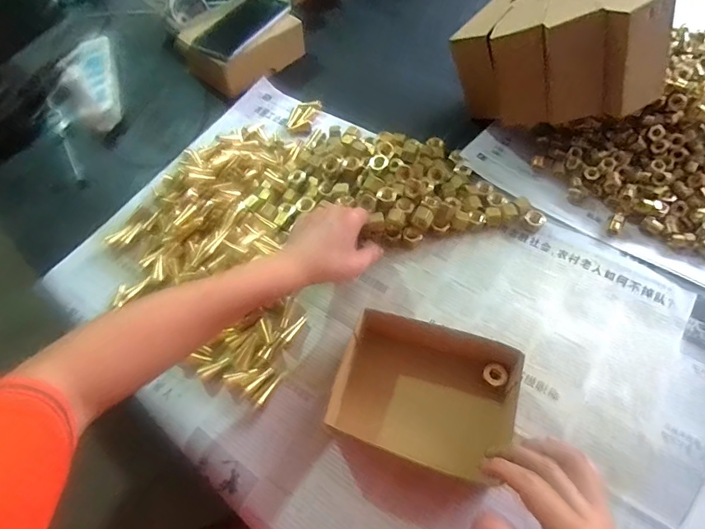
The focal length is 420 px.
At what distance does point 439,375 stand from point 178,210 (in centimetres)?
36.6

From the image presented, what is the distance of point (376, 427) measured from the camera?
414 mm

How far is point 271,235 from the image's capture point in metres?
0.51

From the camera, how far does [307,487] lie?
391 millimetres

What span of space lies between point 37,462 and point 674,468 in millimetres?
488

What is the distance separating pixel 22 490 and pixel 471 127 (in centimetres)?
62.0

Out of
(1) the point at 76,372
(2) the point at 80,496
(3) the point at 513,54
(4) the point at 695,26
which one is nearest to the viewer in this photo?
(1) the point at 76,372

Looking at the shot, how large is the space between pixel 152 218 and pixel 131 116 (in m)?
0.22

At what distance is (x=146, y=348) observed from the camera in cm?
32.5

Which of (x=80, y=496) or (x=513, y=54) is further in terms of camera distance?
(x=80, y=496)

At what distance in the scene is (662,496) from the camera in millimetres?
365

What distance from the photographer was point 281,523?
37.5 centimetres

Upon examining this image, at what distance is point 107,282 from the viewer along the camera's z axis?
523 millimetres

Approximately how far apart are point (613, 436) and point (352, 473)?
0.797 ft

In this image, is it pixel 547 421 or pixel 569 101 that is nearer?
pixel 547 421

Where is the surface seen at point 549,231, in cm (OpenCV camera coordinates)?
(23.7, -4.0, 51.1)

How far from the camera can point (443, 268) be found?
49.5 centimetres

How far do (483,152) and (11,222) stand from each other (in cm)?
67.1

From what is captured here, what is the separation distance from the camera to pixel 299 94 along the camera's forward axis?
0.69 metres

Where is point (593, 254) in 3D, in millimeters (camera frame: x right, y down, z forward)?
(279, -11, 491)

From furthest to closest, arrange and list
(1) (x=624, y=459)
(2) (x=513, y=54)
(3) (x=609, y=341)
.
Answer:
(2) (x=513, y=54)
(3) (x=609, y=341)
(1) (x=624, y=459)

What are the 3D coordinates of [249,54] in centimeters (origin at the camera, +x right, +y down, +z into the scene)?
(-15.6, -31.7, 63.7)

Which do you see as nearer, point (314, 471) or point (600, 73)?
point (314, 471)
